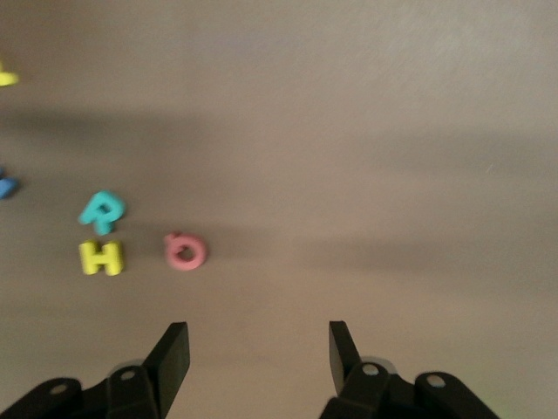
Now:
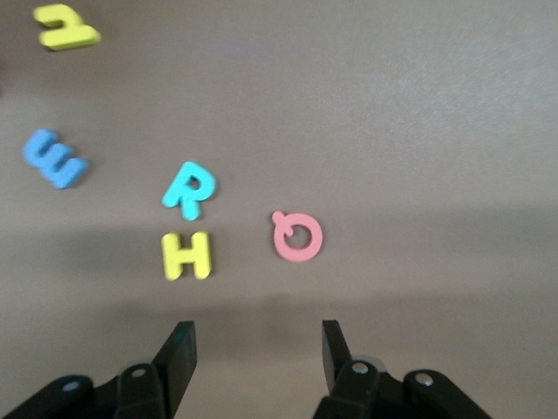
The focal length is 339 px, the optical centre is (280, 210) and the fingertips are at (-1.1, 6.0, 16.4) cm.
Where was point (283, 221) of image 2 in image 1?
[175, 241]
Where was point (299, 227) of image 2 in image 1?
[187, 246]
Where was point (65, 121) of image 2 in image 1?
out of view
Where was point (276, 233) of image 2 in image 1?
[169, 249]
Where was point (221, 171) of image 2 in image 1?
[129, 198]
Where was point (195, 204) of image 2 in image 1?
[106, 224]
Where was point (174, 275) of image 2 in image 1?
[90, 272]
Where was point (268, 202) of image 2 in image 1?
[165, 224]
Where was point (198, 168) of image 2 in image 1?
[107, 198]
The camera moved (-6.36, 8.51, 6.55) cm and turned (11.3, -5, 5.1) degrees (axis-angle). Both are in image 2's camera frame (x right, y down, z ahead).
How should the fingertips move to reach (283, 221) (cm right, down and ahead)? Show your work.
In image 1: (175, 241)
Lens distortion: small
Corrected for the turn = (175, 241) rotated by (-11.3, 5, -5.1) degrees = (209, 317)
Disparity in y = 317 − 221 = 96 px
Pixels from centre = 317 − 210 = 107 px
Depth = (focal length × move down − pixels from centre × move ahead) ÷ disparity = (339 × 8.51 − 107 × 6.55) ÷ 96 = (2884.89 − 700.85) ÷ 96 = 2184.04 ÷ 96 = 22.8 cm
Right of the camera = (x − centre x) × depth ÷ focal length = (283 − 280) × 22.8 ÷ 339 = 0.2 cm
Down from the camera = (y − centre y) × depth ÷ focal length = (221 − 210) × 22.8 ÷ 339 = 0.7 cm
From the fingertips = (right, down, depth) − fingertips = (0.2, 0.7, 22.8) − (-1.1, 6.0, 16.4) = (1.3, -5.3, 6.4) cm
If I closed now, would that point be between the fingertips? no
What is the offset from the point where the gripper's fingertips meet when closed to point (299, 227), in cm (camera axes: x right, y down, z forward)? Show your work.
In image 1: (187, 246)
Lens distortion: small
Corrected for the turn = (187, 246) rotated by (-11.3, 5, -5.1) degrees = (222, 322)
Disparity in y = 322 − 227 = 95 px
Pixels from centre = 322 − 210 = 112 px
Depth = (focal length × move down − pixels from centre × move ahead) ÷ disparity = (339 × 8.51 − 112 × 6.55) ÷ 95 = (2884.89 − 733.6) ÷ 95 = 2151.29 ÷ 95 = 22.6 cm
Right of the camera = (x − centre x) × depth ÷ focal length = (299 − 280) × 22.6 ÷ 339 = 1.3 cm
Down from the camera = (y − centre y) × depth ÷ focal length = (227 − 210) × 22.6 ÷ 339 = 1.1 cm
From the fingertips = (right, down, depth) − fingertips = (1.3, 1.1, 22.6) − (-1.1, 6.0, 16.4) = (2.4, -4.9, 6.2) cm
If I closed now, would that point be between the fingertips? no
